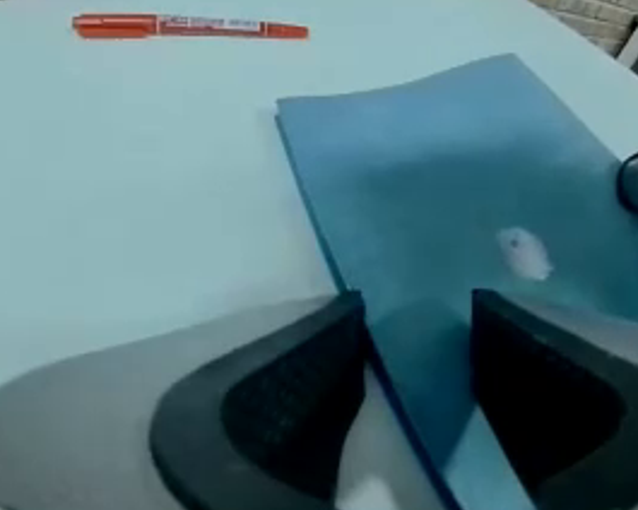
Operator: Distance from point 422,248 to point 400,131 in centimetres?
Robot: About 5.0 cm.
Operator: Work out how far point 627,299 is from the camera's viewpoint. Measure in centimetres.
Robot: About 11.9 cm.
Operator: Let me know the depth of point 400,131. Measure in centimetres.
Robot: About 14.0 cm.
